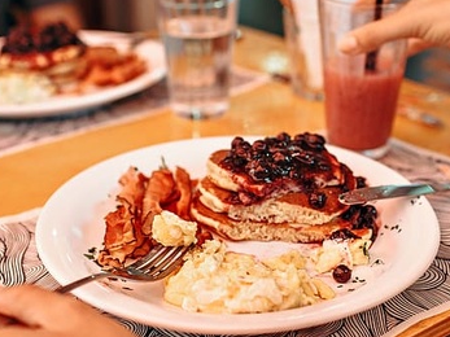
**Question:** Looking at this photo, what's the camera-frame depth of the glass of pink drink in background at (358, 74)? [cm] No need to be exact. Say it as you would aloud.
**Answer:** ninety centimetres

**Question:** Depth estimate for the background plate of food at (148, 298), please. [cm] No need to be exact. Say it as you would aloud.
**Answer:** seventy-two centimetres

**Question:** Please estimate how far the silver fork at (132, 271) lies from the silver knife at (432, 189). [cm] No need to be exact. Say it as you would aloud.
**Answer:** twenty-one centimetres

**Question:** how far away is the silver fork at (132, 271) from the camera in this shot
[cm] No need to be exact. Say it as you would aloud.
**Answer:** seventy-two centimetres

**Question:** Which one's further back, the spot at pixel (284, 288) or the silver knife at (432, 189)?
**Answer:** the silver knife at (432, 189)

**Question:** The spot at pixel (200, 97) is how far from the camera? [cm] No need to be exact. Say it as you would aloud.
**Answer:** one hundred centimetres

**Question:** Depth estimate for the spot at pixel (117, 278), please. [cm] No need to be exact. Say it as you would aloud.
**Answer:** seventy-three centimetres

